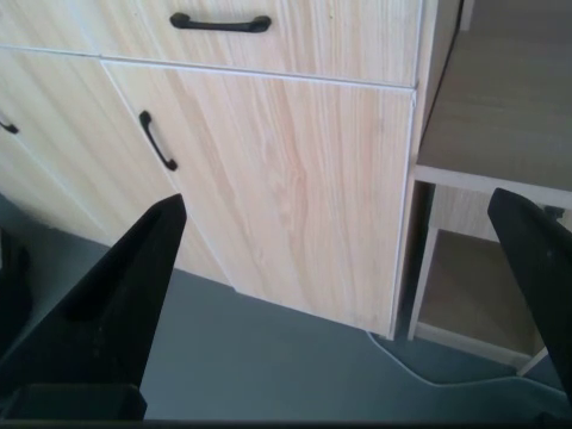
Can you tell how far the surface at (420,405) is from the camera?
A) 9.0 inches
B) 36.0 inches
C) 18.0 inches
B)

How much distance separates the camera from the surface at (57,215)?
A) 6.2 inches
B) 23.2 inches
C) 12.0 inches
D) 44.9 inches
D)

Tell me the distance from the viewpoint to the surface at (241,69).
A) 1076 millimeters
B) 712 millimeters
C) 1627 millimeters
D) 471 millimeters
D)

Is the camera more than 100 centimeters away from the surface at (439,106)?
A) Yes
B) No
B)

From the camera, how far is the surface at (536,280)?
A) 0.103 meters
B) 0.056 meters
A)

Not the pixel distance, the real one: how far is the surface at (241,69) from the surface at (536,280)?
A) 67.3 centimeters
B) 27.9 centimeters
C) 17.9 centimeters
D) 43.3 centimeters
D)

